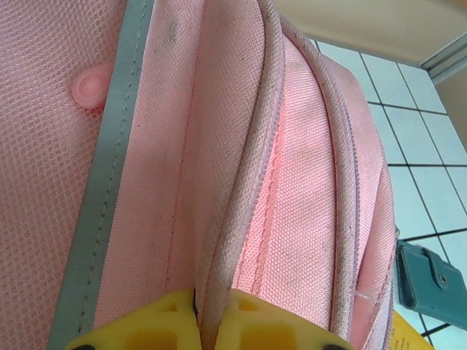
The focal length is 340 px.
Prompt: In photo terms, if a rope tied to the round pink snap is pulled leftwards, does the round pink snap move toward the centre or away from the centre?
Response: away from the centre

Prompt: Is the grey strip neither left of the centre nor in the exact middle of the photo?
Response: no

Prompt: Suppose a toy car drives from the grey strip straight to the photo's left side. Does it have to cross the middle of the photo?
Response: no

